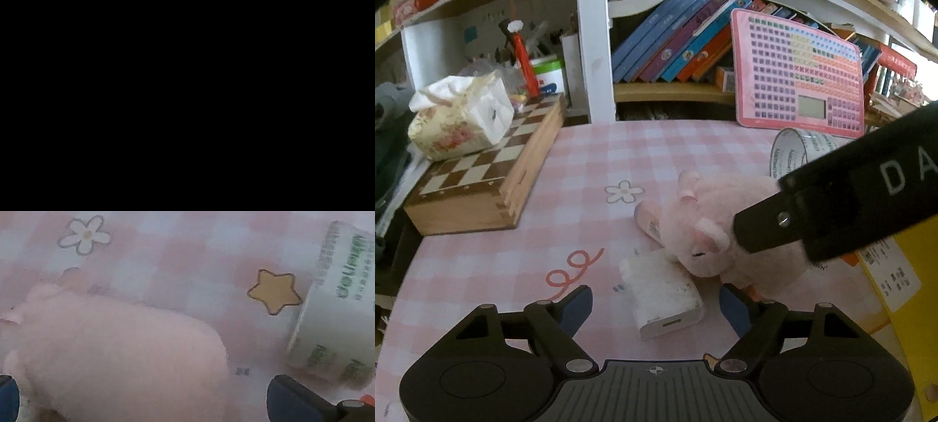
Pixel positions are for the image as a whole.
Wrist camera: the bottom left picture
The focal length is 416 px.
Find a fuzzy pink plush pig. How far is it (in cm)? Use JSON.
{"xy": [122, 379], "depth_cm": 16.2}
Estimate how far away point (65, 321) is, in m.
0.170
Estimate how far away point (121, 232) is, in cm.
30.4
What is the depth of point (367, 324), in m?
0.164
